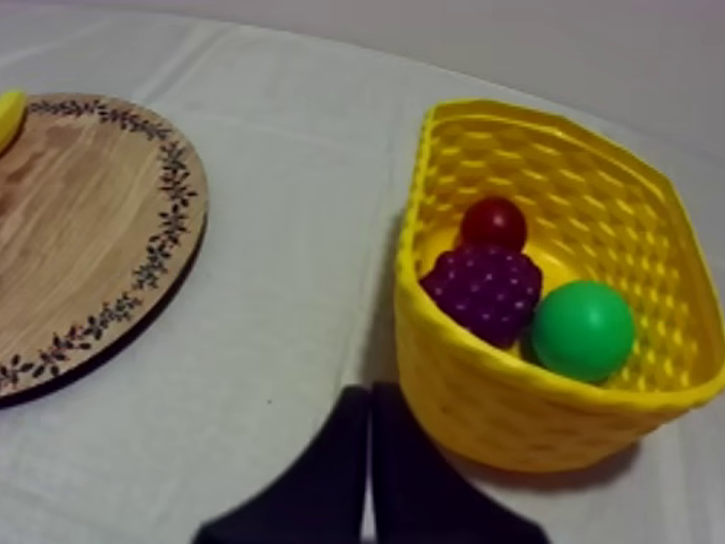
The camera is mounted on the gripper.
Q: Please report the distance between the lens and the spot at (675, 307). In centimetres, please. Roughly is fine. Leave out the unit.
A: 30
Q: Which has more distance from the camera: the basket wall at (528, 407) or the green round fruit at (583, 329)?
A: green round fruit
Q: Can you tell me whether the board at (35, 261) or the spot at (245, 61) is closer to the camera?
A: board at (35, 261)
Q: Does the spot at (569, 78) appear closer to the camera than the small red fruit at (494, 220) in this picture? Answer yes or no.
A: no
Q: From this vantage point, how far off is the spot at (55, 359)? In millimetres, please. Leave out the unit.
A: 271
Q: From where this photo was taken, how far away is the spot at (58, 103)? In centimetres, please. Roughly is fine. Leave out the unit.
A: 43
